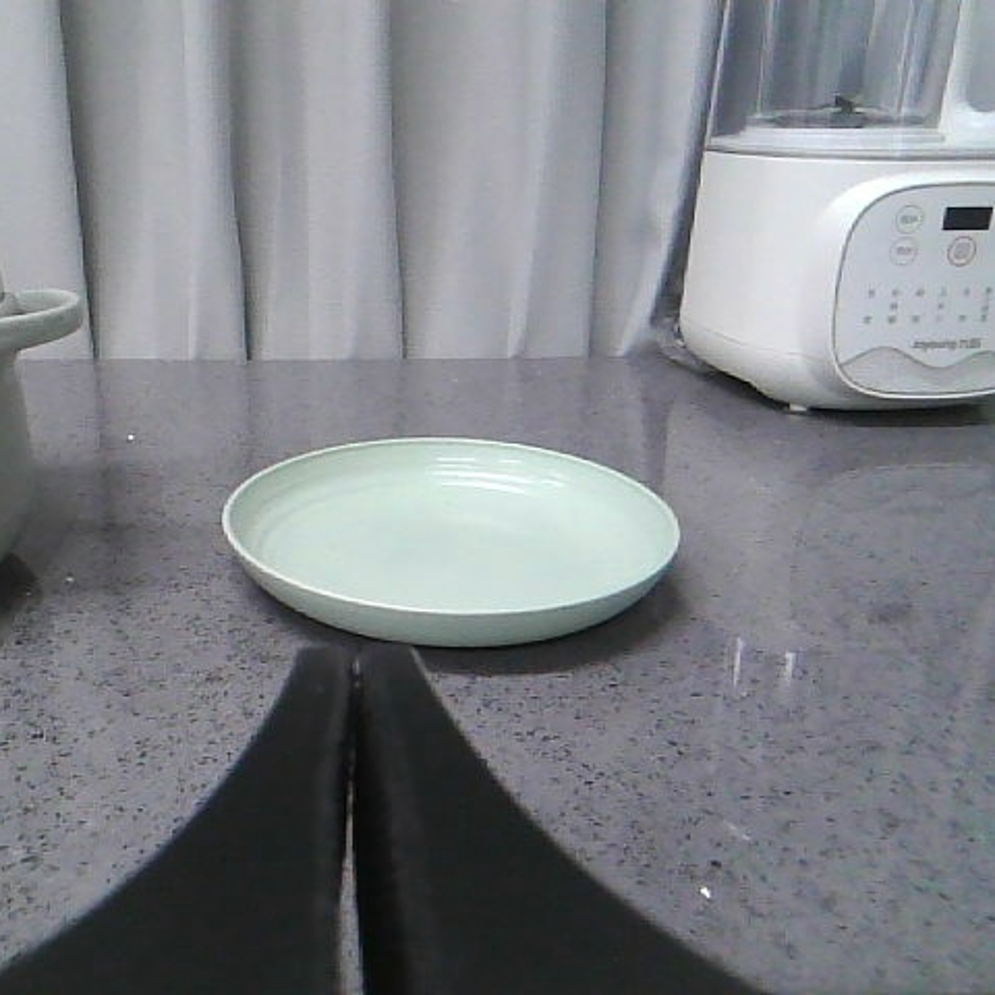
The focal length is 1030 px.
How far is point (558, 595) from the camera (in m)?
0.429
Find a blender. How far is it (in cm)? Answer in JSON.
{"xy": [853, 264], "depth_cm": 62.7}
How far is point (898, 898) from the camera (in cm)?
27.9
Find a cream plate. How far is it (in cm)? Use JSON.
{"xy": [407, 539], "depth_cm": 48.2}
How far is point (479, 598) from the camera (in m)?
0.430
